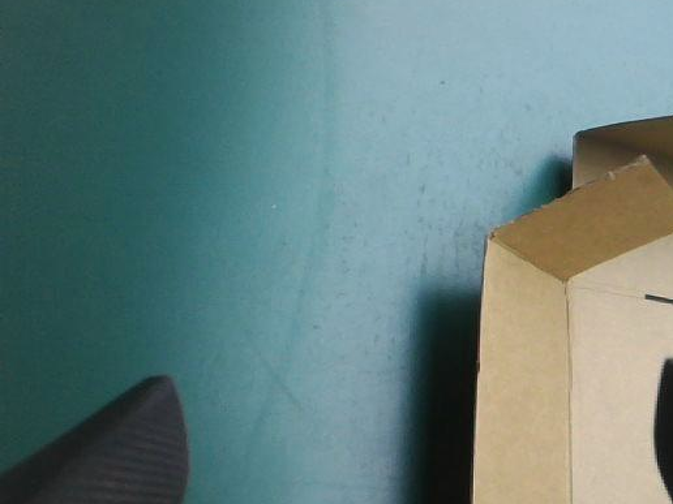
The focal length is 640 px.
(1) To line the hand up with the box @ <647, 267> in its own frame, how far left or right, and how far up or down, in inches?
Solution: Right by 6.4 inches / down by 4.0 inches
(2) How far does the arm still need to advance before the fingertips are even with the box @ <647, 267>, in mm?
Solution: Approximately 309 millimetres
